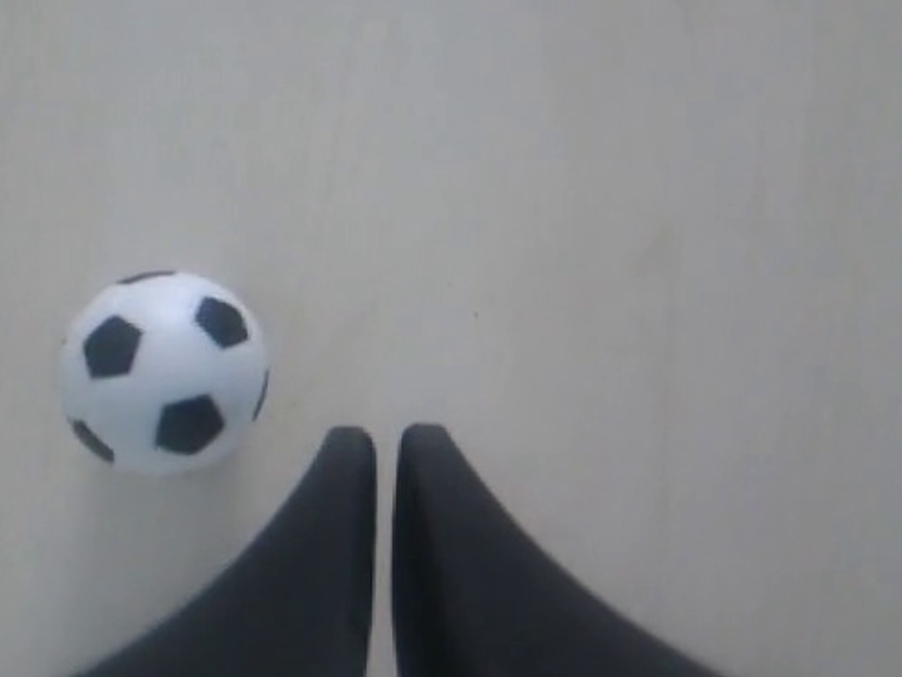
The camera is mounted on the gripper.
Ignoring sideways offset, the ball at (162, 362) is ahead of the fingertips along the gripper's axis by 2.6 cm.
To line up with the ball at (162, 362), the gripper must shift left.
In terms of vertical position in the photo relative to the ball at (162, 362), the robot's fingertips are further down.
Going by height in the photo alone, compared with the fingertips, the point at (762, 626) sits lower.
